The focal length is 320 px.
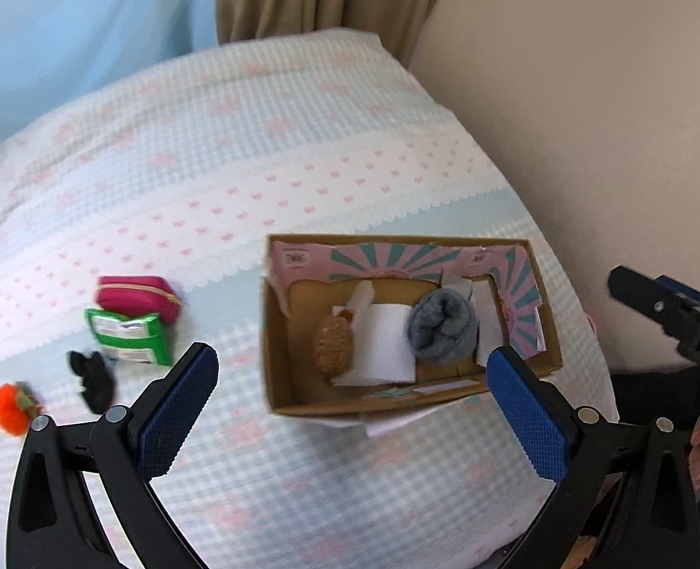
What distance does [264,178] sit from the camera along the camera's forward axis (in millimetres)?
468

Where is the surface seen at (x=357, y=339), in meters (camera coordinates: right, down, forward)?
(0.009, 0.066, 0.386)

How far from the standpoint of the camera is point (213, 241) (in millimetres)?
416

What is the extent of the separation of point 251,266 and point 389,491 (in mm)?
341

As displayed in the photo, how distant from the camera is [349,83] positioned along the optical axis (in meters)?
0.592

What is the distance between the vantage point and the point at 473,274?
1.358ft

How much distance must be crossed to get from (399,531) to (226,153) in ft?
2.000

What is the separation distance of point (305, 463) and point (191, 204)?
38.9 centimetres

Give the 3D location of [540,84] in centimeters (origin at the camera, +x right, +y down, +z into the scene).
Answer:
(39.1, -39.8, 47.3)

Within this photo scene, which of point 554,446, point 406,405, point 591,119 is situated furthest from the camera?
point 591,119

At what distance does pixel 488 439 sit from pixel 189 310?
433 millimetres

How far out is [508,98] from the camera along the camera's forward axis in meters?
0.559

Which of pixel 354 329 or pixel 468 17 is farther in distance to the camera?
pixel 468 17

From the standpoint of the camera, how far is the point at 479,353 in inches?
15.45

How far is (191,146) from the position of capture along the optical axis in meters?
0.463

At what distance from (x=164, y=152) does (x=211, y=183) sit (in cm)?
12.5

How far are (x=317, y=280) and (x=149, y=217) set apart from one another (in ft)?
0.915

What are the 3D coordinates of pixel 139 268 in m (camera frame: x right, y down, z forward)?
(-0.295, -0.017, 0.381)

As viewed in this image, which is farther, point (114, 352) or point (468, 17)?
point (468, 17)

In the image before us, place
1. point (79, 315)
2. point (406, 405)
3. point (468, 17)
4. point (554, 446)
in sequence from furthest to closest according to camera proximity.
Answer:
1. point (468, 17)
2. point (79, 315)
3. point (406, 405)
4. point (554, 446)

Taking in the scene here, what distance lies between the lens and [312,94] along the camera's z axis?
0.557m

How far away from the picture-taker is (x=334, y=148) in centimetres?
51.7

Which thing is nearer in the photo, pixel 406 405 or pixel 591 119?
pixel 406 405
